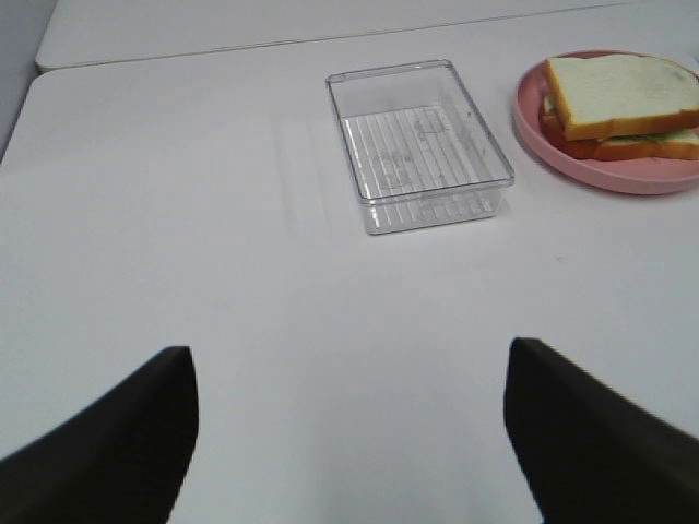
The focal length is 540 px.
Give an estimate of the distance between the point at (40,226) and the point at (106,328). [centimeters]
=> 14
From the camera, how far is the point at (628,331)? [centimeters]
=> 41
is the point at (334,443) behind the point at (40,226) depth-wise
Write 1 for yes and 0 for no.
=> 0
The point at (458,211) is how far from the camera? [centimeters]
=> 47
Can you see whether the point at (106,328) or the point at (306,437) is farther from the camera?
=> point at (106,328)
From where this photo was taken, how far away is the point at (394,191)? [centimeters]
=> 51
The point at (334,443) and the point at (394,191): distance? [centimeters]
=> 24
